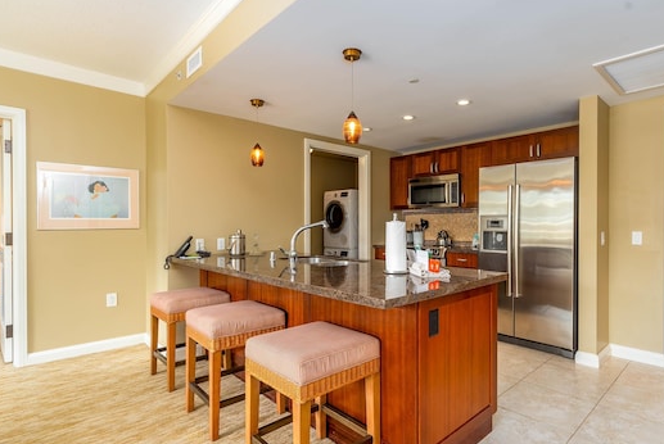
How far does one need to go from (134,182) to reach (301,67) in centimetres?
225

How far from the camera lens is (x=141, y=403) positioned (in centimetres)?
263

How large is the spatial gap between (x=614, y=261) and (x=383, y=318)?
283cm

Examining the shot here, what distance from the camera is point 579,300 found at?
311 cm

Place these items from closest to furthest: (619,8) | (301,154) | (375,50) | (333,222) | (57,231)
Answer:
(619,8) < (375,50) < (57,231) < (301,154) < (333,222)

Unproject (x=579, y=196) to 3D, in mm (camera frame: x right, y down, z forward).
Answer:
(2185, -222, 3100)

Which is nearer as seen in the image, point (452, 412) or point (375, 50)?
point (452, 412)

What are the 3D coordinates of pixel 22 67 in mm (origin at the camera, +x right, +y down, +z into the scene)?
(-2554, -1287, 3337)

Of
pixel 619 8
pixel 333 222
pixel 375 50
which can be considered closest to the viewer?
pixel 619 8

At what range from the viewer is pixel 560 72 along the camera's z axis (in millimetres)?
2554

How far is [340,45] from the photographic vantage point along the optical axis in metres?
2.27

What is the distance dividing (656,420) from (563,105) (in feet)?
8.40

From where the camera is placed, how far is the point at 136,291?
3889mm

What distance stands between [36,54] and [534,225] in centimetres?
460

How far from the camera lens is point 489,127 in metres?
4.08

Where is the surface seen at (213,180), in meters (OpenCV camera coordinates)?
(-1.14, -0.41, 3.78)

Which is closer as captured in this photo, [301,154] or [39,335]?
[39,335]

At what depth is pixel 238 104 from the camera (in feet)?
11.5

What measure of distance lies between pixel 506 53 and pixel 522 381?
2.39m

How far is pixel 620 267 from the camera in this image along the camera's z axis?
3231 mm

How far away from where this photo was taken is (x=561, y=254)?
321cm

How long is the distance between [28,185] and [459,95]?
372 cm
